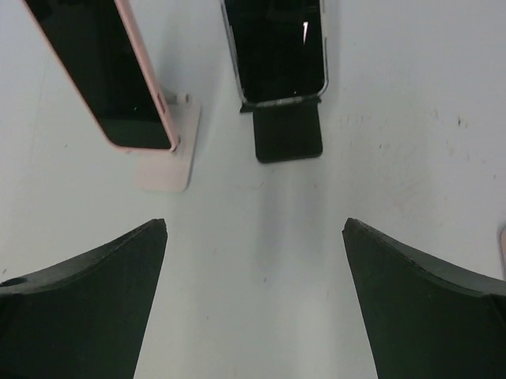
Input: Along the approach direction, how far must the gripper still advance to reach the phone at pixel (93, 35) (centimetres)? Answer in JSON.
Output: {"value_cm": 14.2}
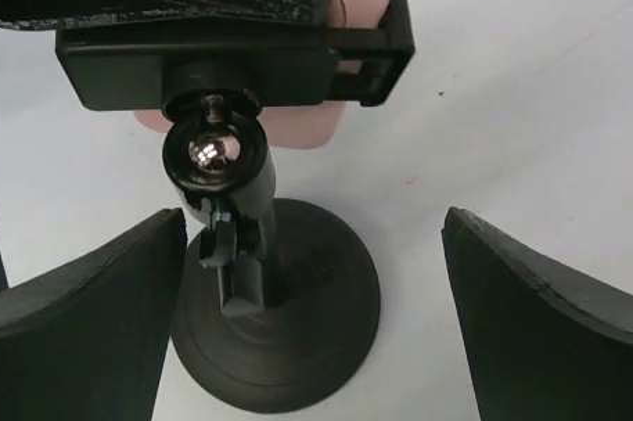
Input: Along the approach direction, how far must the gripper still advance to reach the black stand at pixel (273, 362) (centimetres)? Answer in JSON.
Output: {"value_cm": 1.2}
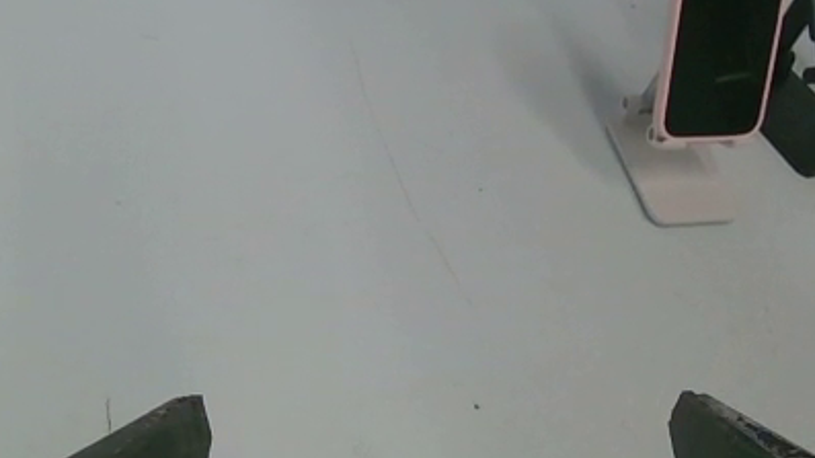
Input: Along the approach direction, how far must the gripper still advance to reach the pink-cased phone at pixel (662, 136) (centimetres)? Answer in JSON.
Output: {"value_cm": 32.4}
